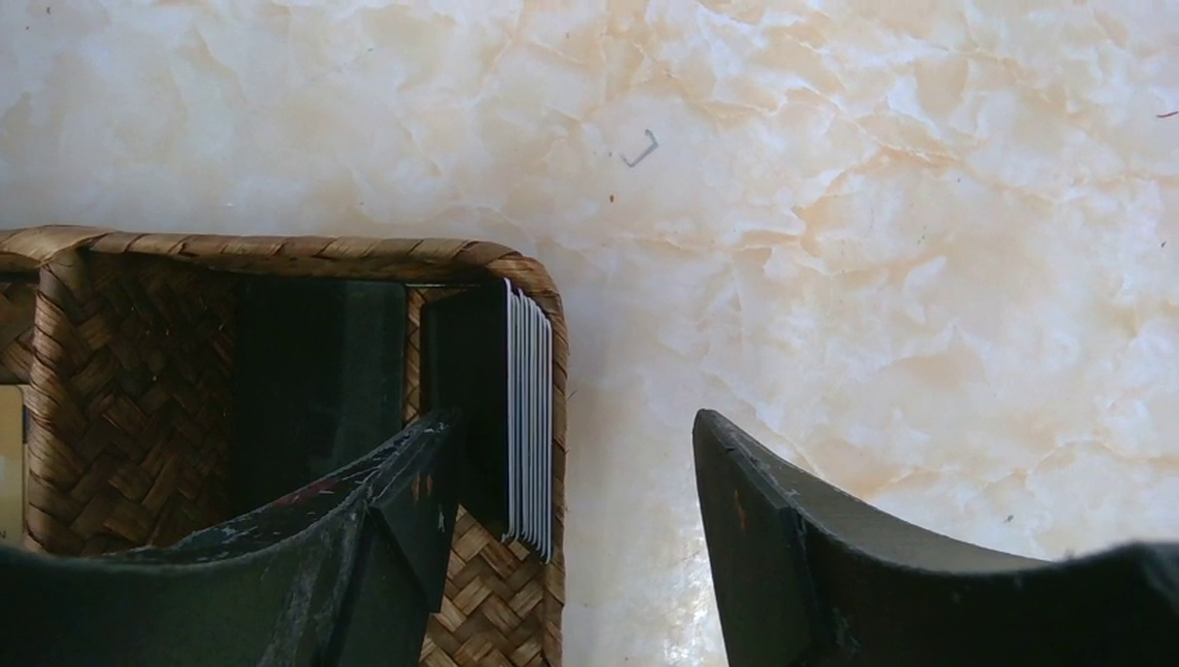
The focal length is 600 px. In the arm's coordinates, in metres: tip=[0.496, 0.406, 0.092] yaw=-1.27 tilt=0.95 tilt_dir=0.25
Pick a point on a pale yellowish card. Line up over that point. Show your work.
Pale yellowish card: pixel (10, 392)
Where the gripper would land: (573, 420)
Offset right in the image ≈ -0.175 m
Offset up in the image ≈ 0.006 m
Image right, in the arm's axes = (cos(yaw), sin(yaw)) = (cos(-1.27), sin(-1.27)) = (0.296, -0.955)
Image up, in the arm's axes = (-sin(yaw), cos(yaw)) = (0.955, 0.296)
Move = offset right × image right + offset up × image up = -0.175 × (0.296, -0.955) + 0.006 × (0.955, 0.296) = (-0.046, 0.169) m
Target = tip + move = (0.496, 0.406) + (-0.046, 0.169) = (0.450, 0.575) m
Length of the move = √((-0.046)² + 0.169²) = 0.175 m
Already lined up (within 0.02 m)? 0.175 ≥ 0.02, so no
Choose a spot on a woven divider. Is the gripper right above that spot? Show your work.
Woven divider: pixel (124, 355)
Where the gripper would land: (573, 420)
Offset right in the image ≈ -0.109 m
Offset up in the image ≈ 0.016 m
Image right, in the arm's axes = (cos(yaw), sin(yaw)) = (cos(-1.27), sin(-1.27)) = (0.296, -0.955)
Image up, in the arm's axes = (-sin(yaw), cos(yaw)) = (0.955, 0.296)
Move = offset right × image right + offset up × image up = -0.109 × (0.296, -0.955) + 0.016 × (0.955, 0.296) = (-0.017, 0.109) m
Target = tip + move = (0.496, 0.406) + (-0.017, 0.109) = (0.479, 0.515) m
Length of the move = √((-0.017)² + 0.109²) = 0.110 m
Lined up (within 0.02 m)? 0.110 ≥ 0.02, so no
